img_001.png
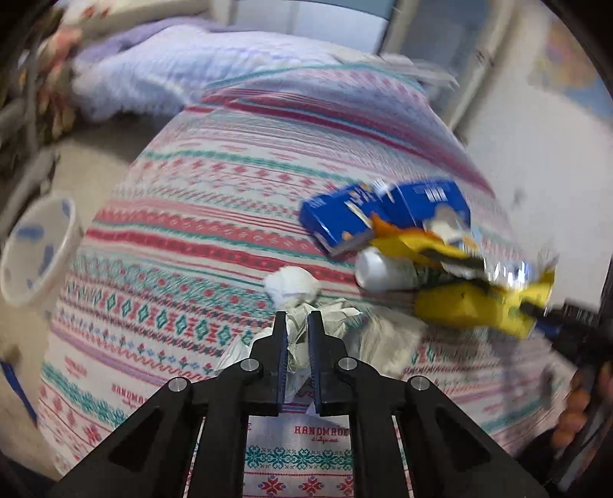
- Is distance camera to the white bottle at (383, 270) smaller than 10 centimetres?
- no
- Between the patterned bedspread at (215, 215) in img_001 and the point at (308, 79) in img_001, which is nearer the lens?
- the patterned bedspread at (215, 215) in img_001
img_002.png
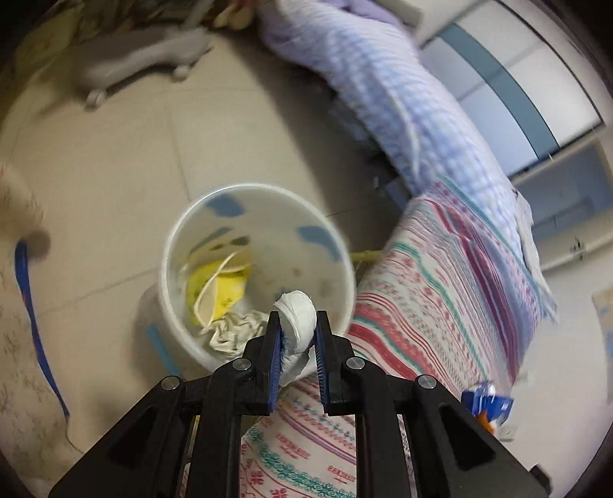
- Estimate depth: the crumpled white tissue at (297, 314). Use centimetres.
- approximately 10.3 centimetres
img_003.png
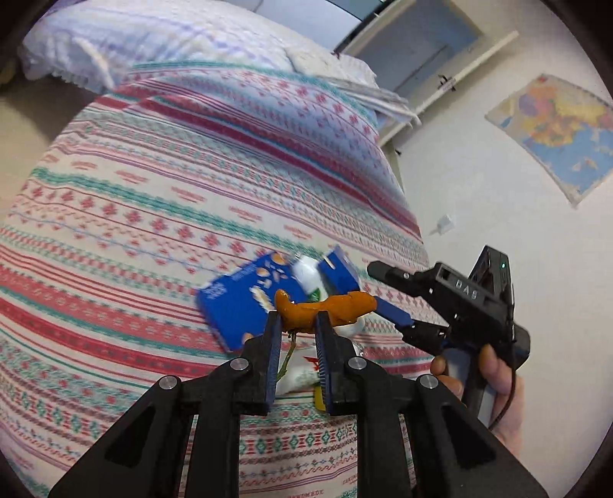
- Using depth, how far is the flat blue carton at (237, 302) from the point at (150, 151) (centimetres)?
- approximately 21.7 centimetres
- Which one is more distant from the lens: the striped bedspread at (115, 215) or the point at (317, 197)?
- the point at (317, 197)
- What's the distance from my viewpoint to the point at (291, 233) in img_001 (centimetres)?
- approximately 23.5 centimetres
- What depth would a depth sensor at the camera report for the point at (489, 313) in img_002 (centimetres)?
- approximately 41.4 centimetres
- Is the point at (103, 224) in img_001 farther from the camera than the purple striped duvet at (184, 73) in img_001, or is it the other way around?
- the purple striped duvet at (184, 73) in img_001
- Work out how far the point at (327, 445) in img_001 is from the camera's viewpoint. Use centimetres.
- approximately 13.1 centimetres
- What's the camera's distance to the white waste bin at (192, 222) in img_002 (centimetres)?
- approximately 19.6 centimetres
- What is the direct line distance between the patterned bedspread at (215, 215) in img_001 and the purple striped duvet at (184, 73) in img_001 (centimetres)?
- approximately 52.8 centimetres
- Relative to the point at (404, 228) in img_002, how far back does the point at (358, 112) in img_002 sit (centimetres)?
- approximately 21.6 centimetres
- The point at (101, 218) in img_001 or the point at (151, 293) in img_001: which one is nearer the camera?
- the point at (151, 293) in img_001
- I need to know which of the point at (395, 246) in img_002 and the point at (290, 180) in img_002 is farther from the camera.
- the point at (290, 180) in img_002
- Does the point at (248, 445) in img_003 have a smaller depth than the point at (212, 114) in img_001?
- yes
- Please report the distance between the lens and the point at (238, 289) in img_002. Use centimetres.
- approximately 33.4 centimetres
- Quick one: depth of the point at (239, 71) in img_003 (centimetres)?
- approximately 26.1 centimetres
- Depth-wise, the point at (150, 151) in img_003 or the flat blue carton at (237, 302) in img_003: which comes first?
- the flat blue carton at (237, 302) in img_003
